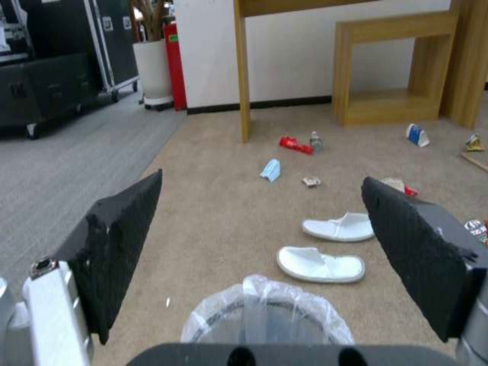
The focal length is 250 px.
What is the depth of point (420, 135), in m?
1.29
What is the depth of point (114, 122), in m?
2.23
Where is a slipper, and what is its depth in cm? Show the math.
Pixel: (304, 263)
Edge pixels: (277, 261), (364, 269)
Span in the image = √((364 - 277)² + (269 - 261)²) = 87 px
Real span ≈ 25.6 cm
Depth = focal length × real span / span in the image = 250 × 25.6 / 87 = 73.6 cm
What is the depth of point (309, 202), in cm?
103.1
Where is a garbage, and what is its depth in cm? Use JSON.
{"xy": [416, 133], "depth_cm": 132.2}
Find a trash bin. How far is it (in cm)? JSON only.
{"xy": [262, 310], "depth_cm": 37.8}
